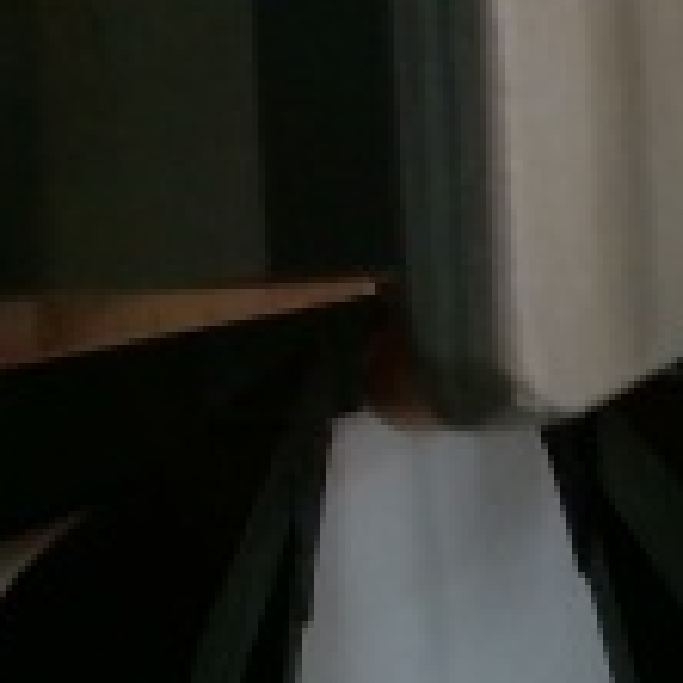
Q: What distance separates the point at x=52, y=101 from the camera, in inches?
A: Roughly 3.7 in from the viewpoint.
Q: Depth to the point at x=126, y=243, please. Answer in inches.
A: About 3.6 in.
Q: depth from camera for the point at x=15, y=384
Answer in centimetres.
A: That's 15.3 cm.
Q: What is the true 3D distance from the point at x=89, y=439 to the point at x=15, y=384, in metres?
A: Around 0.016 m.
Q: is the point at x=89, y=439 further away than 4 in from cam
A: yes
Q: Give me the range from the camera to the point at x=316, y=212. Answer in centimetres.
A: It's 7.8 cm away.
